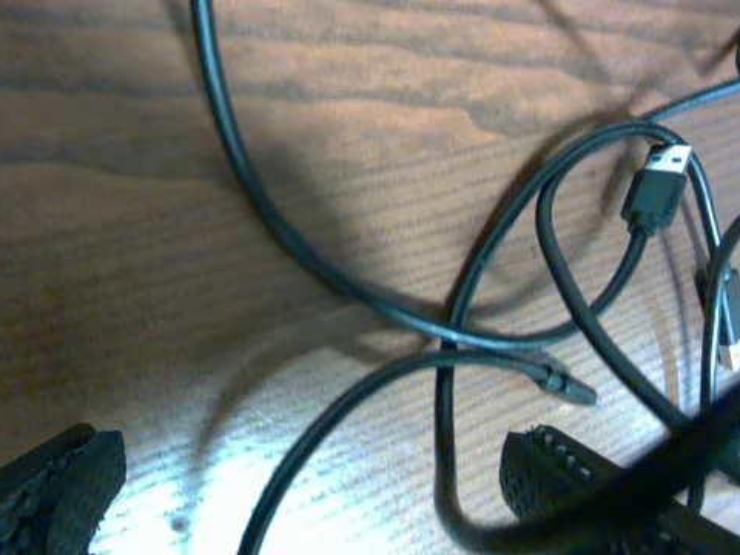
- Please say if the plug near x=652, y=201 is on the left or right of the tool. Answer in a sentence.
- I'm going with right.
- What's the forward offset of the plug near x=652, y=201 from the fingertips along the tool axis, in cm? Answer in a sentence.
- The plug near x=652, y=201 is 9.2 cm ahead.
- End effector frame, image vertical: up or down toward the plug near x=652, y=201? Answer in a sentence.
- The answer is up.
